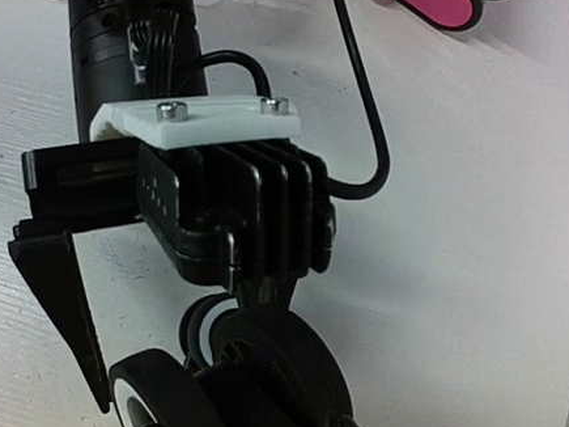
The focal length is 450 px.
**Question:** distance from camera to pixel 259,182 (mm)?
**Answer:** 80

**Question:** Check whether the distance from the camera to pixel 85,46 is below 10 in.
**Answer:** Yes

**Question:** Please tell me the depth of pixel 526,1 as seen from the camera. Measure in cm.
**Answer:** 46.6

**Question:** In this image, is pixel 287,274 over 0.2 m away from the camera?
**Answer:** No

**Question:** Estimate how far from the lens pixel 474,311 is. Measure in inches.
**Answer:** 14.1

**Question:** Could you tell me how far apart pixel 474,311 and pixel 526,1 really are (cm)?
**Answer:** 38.6

